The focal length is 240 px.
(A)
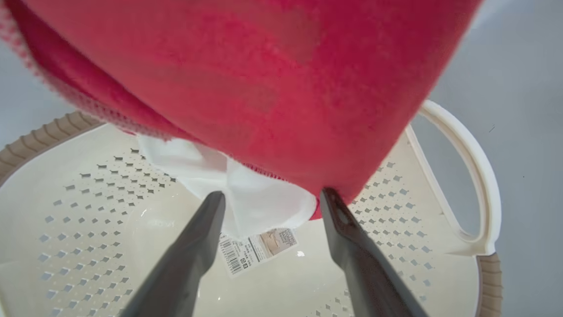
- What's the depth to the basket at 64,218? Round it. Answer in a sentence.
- The photo places the basket at 64,218 at a depth of 16 cm.
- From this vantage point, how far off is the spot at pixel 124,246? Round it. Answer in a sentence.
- From where the picture was taken, the spot at pixel 124,246 is about 22 cm away.
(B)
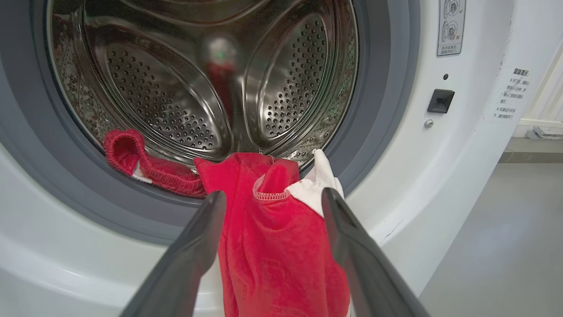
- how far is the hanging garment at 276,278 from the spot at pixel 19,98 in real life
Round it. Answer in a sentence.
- A straight line from the spot at pixel 19,98 to the hanging garment at 276,278 would be 22 cm long.
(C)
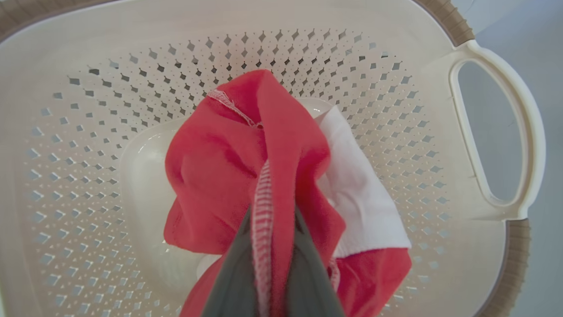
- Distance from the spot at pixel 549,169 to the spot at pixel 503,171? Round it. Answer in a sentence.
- A string stretched from the spot at pixel 503,171 to the spot at pixel 549,169 would measure 9 cm.
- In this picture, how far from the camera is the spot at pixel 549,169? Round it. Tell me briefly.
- The spot at pixel 549,169 sits 32 cm from the camera.
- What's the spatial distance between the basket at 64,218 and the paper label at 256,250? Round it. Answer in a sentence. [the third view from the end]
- The straight-line distance between the basket at 64,218 and the paper label at 256,250 is 16 cm.
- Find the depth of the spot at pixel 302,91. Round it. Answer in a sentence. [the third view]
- The camera sees the spot at pixel 302,91 at a depth of 23 cm.
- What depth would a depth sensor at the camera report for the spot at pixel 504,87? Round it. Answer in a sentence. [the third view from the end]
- The range from the camera to the spot at pixel 504,87 is 33 cm.
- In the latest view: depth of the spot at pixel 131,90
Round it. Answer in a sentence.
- The photo places the spot at pixel 131,90 at a depth of 17 cm.
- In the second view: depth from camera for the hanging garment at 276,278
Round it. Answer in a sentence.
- The range from the camera to the hanging garment at 276,278 is 19 cm.
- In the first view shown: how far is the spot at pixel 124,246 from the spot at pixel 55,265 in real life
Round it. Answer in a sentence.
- As the crow flies, the spot at pixel 55,265 to the spot at pixel 124,246 is 6 cm.
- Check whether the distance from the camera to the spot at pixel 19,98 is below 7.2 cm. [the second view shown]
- No
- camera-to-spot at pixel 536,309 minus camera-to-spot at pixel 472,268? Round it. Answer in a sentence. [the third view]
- The depth gap between the spot at pixel 472,268 and the farther spot at pixel 536,309 is 14 cm.
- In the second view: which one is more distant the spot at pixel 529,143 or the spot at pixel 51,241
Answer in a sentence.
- Between the spot at pixel 51,241 and the spot at pixel 529,143, the one that lies farther from the camera is the spot at pixel 529,143.
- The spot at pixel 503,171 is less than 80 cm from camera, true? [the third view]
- Yes
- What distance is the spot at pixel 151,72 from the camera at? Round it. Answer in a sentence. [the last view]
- Relative to the camera, the spot at pixel 151,72 sits at a depth of 16 cm.
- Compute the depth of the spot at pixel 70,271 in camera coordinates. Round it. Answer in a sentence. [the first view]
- The range from the camera to the spot at pixel 70,271 is 17 cm.
